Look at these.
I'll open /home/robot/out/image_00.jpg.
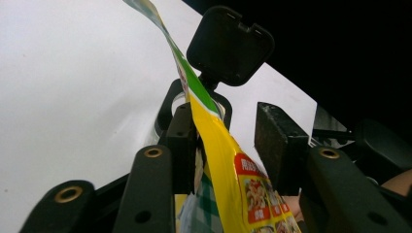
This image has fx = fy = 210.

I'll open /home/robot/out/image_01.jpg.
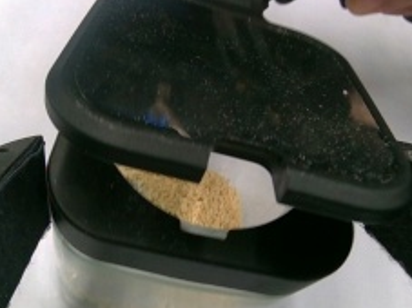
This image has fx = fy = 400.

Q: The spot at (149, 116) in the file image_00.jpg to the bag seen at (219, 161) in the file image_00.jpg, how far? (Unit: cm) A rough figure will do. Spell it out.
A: Twenty-two centimetres
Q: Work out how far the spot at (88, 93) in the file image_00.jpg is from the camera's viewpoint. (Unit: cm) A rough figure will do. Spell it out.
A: Twenty-six centimetres
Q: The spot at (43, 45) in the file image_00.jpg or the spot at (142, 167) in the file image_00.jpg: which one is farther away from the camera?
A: The spot at (43, 45) in the file image_00.jpg
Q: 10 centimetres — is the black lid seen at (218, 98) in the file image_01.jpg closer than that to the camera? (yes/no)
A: Yes
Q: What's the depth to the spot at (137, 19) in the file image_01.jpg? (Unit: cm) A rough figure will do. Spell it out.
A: Nine centimetres
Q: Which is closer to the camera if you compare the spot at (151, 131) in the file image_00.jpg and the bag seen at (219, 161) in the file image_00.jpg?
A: The bag seen at (219, 161) in the file image_00.jpg
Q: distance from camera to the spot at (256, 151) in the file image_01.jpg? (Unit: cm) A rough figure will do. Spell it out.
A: Seven centimetres
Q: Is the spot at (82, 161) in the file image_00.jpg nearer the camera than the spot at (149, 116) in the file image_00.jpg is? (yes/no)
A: Yes
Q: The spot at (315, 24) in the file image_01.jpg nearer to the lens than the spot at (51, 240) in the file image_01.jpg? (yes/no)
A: No
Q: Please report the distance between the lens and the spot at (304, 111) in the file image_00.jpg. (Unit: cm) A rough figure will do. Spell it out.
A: Forty-three centimetres
